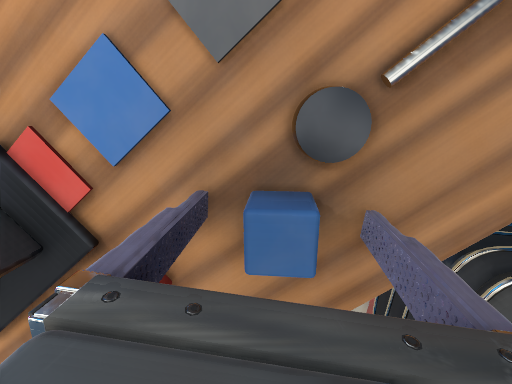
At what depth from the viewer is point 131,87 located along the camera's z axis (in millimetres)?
202

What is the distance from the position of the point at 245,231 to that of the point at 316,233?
0.050m

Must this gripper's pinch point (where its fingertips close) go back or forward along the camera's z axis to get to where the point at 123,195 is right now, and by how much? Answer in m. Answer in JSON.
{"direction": "forward", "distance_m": 0.029}

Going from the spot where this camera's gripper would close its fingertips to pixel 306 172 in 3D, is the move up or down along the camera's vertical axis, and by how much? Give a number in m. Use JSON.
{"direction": "up", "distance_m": 0.035}

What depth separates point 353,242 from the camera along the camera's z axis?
0.226 metres

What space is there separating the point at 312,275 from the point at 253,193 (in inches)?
3.12

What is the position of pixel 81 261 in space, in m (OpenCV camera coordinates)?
(-0.185, 0.074, 0.262)

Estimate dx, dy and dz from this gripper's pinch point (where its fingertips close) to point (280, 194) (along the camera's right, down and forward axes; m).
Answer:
(-0.003, -0.016, -0.001)

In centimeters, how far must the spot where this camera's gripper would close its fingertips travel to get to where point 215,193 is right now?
6.5

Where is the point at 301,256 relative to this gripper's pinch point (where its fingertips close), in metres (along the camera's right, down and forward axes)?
(0.009, 0.028, -0.029)

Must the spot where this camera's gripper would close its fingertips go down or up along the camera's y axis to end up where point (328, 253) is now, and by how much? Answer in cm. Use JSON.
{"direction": "down", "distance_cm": 4.0}

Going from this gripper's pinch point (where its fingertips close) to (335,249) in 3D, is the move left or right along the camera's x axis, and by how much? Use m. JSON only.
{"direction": "right", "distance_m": 0.051}

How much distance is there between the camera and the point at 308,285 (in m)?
0.243

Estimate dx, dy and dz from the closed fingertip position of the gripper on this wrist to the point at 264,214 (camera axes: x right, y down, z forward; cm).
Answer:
(-1.7, -0.2, -3.5)

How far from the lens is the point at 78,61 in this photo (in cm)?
20.4

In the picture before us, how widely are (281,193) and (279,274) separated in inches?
2.57

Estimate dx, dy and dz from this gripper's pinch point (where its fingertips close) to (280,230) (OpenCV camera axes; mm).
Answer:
(-6, 9, -33)

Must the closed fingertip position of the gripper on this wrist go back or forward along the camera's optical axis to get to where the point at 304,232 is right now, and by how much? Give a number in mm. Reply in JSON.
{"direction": "back", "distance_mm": 35}

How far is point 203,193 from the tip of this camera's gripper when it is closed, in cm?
6.8

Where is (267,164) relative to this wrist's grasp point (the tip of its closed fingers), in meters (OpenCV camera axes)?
(-0.013, -0.042, 0.007)
